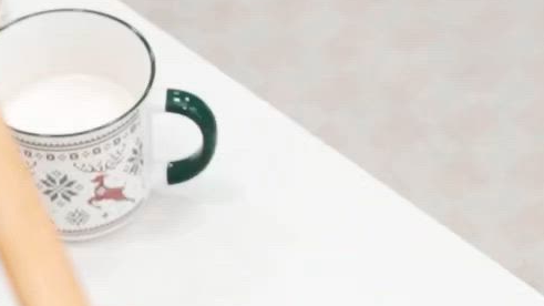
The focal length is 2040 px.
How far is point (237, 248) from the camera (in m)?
1.00
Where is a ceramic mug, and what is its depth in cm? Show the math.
Pixel: (89, 114)
Edge pixels: (22, 16), (144, 199)
Apparent size = sqrt((144 - 22)**2 + (199 - 16)**2) = 220 px
Real size ~ 10.7 cm
Depth = focal length * real size / apparent size = 2040 * 10.7 / 220 = 99.2 cm
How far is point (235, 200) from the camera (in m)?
1.02
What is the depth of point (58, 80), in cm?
100.6
